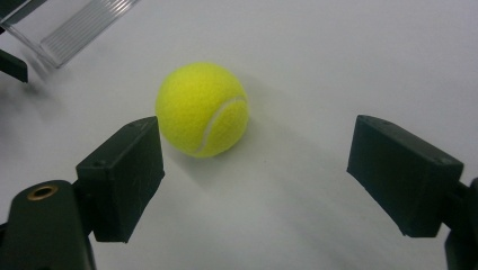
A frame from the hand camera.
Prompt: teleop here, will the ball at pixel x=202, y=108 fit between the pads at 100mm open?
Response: Yes.

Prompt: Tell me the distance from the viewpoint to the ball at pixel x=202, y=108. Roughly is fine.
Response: 6in.

